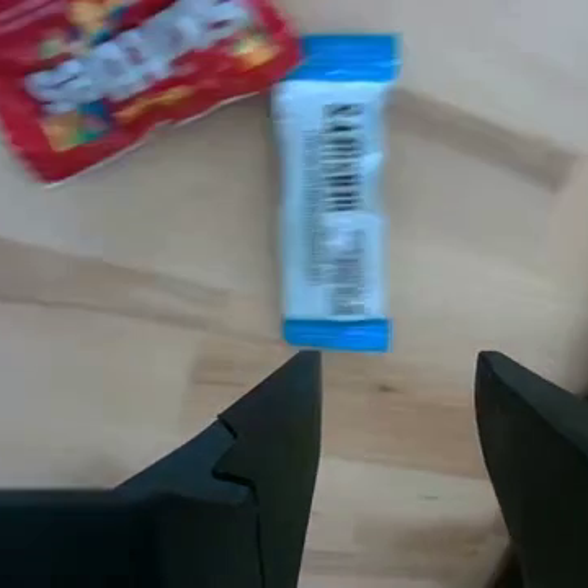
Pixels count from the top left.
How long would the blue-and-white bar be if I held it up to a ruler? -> 9.6 cm
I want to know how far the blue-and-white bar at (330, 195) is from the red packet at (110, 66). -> 6.5 cm
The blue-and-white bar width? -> 2.9 cm
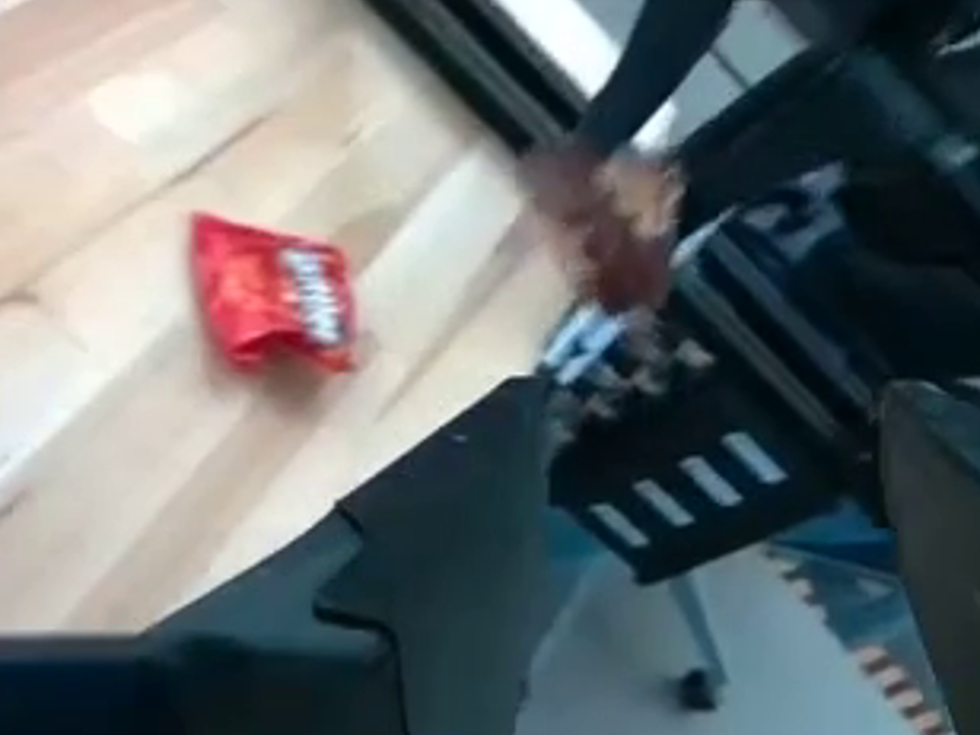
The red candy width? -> 6.3 cm
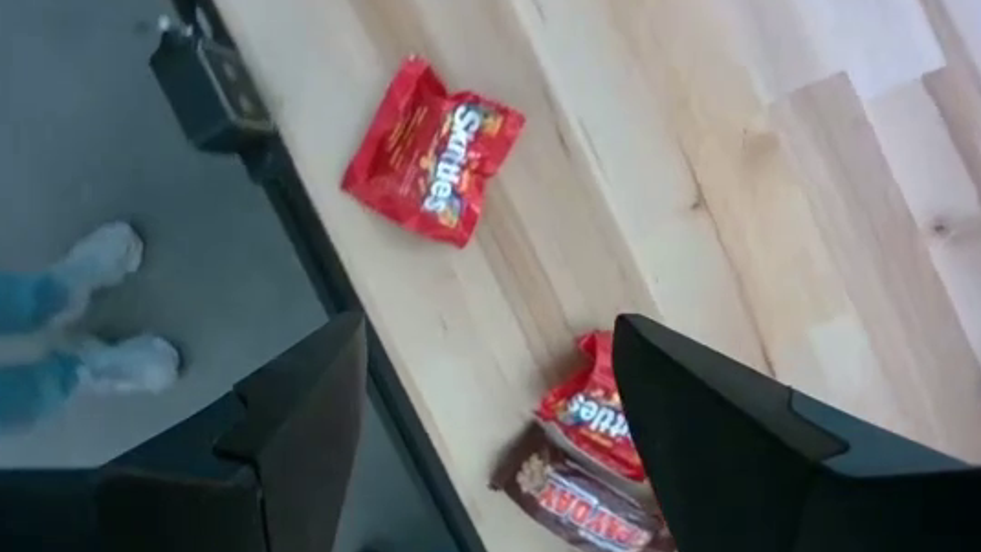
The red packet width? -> 6.9 cm
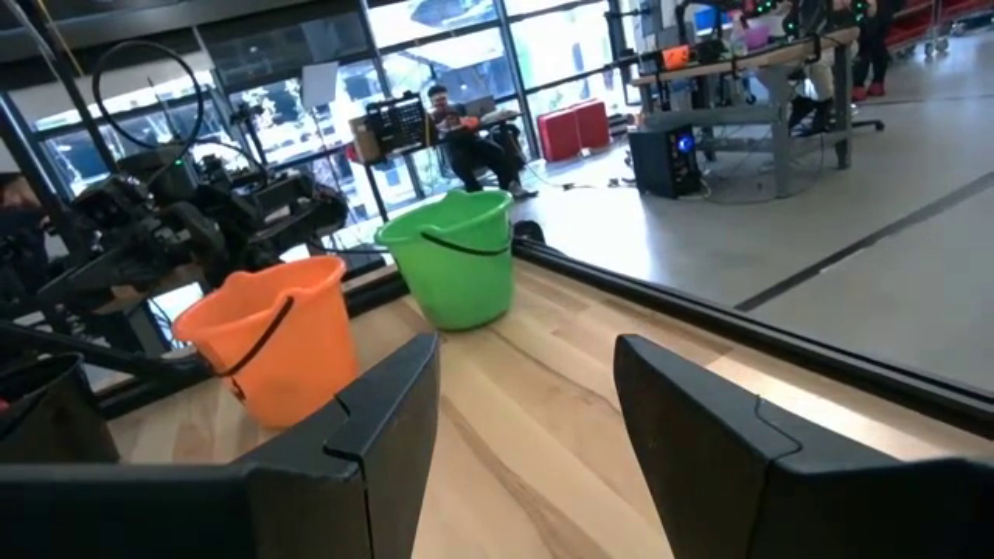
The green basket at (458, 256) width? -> 13.2 cm
